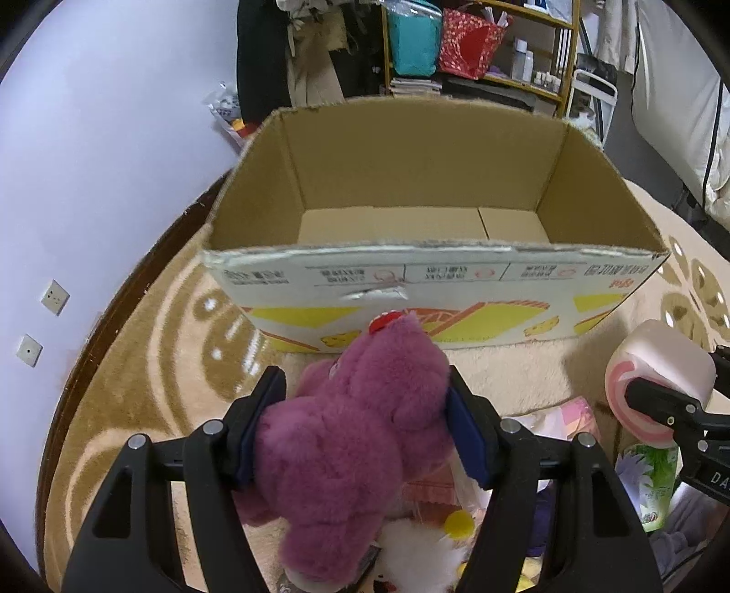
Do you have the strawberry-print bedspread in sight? no
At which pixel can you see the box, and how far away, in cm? (438, 292), 11.5cm
